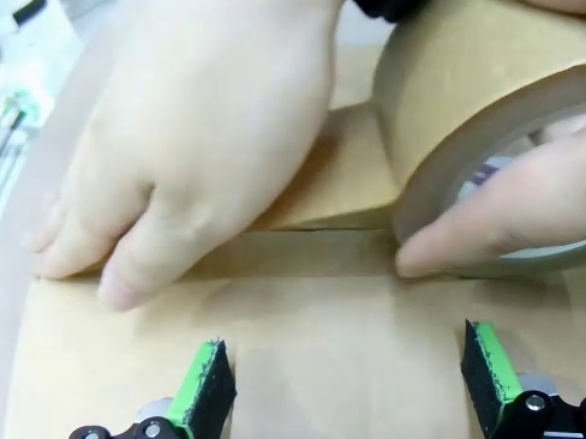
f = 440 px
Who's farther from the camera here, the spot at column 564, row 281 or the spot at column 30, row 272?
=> The spot at column 30, row 272
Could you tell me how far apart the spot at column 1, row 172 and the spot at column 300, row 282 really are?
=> Approximately 0.548 m
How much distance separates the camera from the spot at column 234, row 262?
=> Approximately 0.291 m
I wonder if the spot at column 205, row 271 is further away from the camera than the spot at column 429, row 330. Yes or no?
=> Yes
